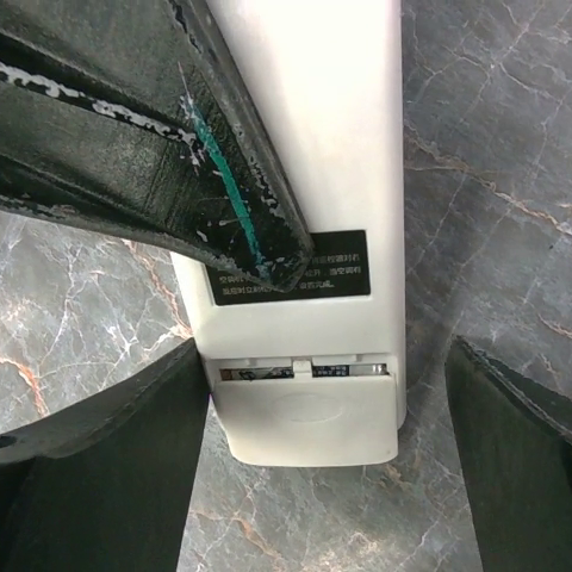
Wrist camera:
**I want to know the distance between the gripper fingertips and the white remote control at x=333, y=143.**
6.7 cm away.

